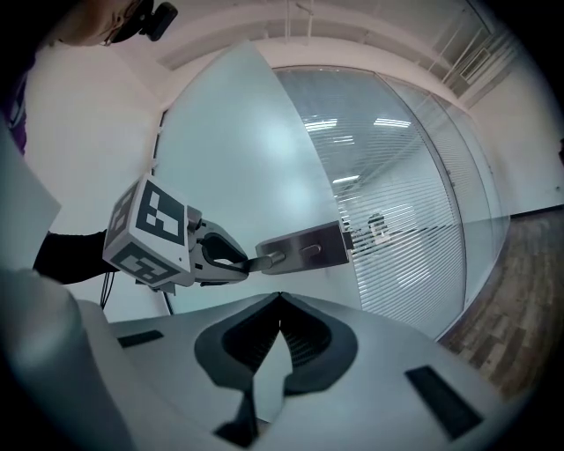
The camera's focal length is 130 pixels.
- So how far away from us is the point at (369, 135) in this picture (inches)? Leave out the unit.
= 22.3
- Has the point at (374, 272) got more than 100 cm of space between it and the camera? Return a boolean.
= false
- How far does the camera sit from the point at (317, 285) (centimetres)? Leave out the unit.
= 49.1
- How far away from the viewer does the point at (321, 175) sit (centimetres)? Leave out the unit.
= 54.7
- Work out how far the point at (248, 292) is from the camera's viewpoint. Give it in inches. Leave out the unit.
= 19.8
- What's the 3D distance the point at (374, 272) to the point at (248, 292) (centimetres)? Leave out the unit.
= 54.1
